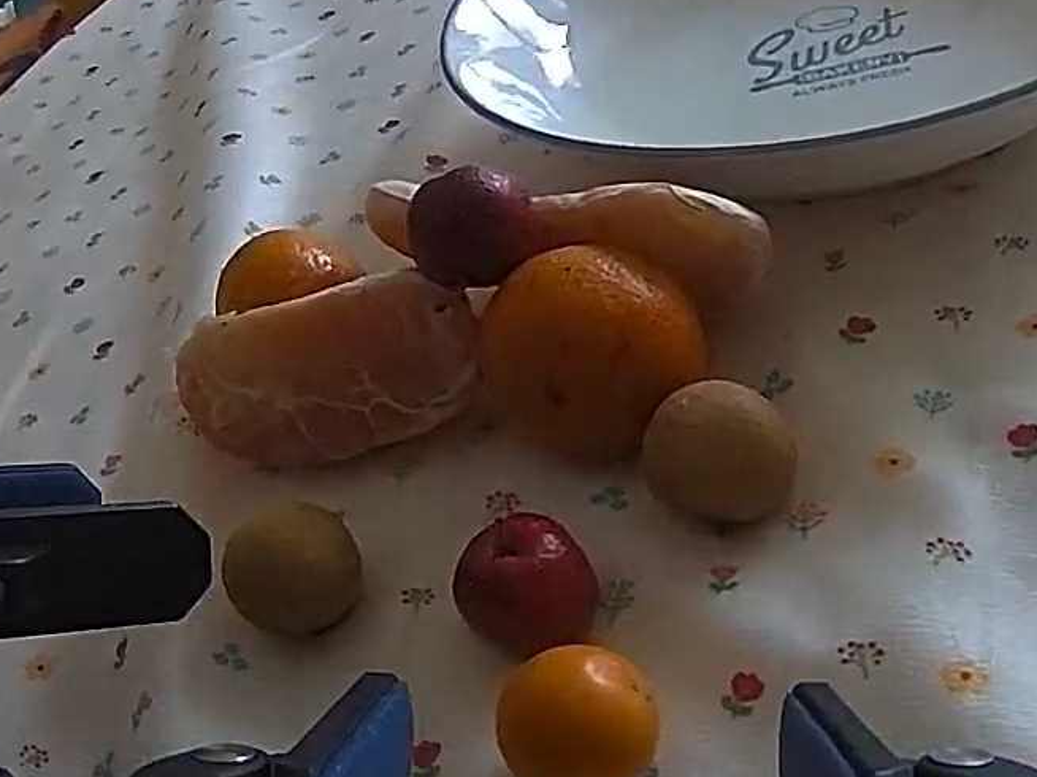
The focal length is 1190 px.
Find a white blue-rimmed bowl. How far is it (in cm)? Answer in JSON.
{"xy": [844, 3], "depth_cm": 33.3}
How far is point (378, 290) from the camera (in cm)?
23.7
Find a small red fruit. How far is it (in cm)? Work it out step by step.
Position in the image: (527, 590)
Edges: (482, 635), (575, 542)
Size in pixels = sqrt((575 - 482)^2 + (635 - 542)^2) = 132 px
True size ≈ 2.3 cm
Depth = focal length * true size / size in pixels = 1190 * 2.3 / 132 = 20.7 cm
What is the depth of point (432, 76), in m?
0.385
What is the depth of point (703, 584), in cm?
20.9
